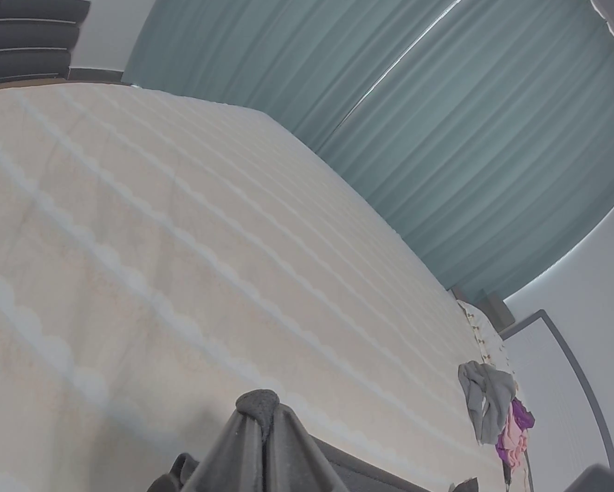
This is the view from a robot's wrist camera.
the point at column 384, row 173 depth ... 148.5 cm.
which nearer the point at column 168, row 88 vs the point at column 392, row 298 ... The point at column 392, row 298.
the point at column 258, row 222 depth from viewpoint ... 33.8 cm.
